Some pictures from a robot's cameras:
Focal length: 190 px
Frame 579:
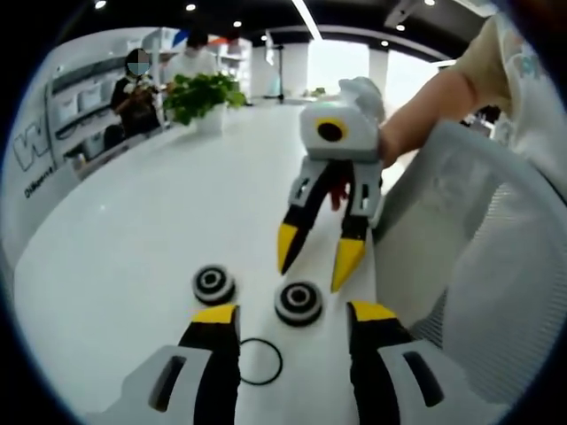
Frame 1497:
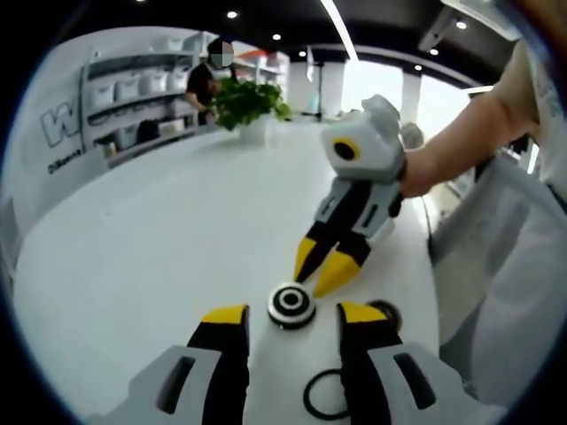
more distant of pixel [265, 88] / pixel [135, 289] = pixel [265, 88]
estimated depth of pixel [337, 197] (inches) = 8
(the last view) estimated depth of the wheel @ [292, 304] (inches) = 6
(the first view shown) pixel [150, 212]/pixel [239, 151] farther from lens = pixel [239, 151]
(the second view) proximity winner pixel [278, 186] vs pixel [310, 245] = pixel [310, 245]
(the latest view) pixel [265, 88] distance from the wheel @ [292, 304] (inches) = 31
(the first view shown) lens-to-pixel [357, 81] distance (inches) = 5
